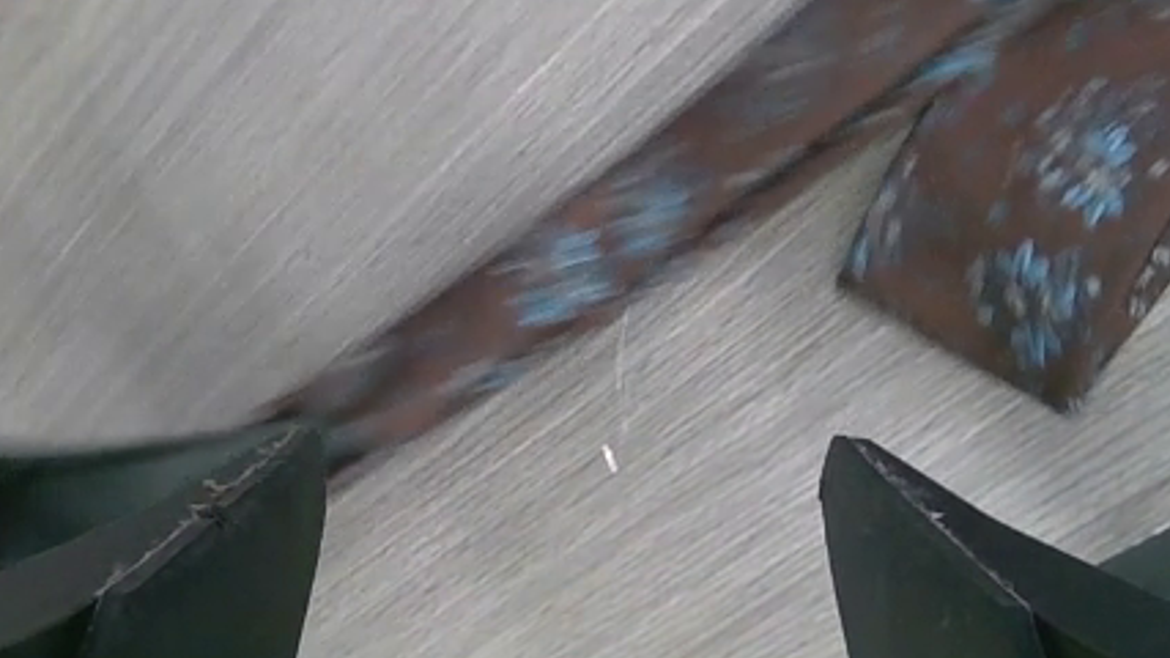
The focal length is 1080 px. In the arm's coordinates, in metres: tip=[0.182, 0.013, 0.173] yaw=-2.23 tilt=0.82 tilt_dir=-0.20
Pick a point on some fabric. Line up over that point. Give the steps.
Fabric: at (1111, 9)
Spot straight below the gripper: (830, 306)
Error right in the image ~ 0.065 m
Error up in the image ~ 0.076 m
Image right, in the arm's axes = (cos(yaw), sin(yaw)) = (cos(-2.23), sin(-2.23)) = (-0.612, -0.790)
Image up, in the arm's axes = (-sin(yaw), cos(yaw)) = (0.790, -0.612)
Move = error right * image right + error up * image up = 0.065 * (-0.612, -0.790) + 0.076 * (0.790, -0.612) = (0.020, -0.098) m
Goal = tip + move = (0.182, 0.013) + (0.020, -0.098) = (0.202, -0.085) m
Distance to move = sqrt(0.020**2 + (-0.098)**2) = 0.100 m
Already lined up (within 0.02 m)? 0.100 >= 0.02, so no
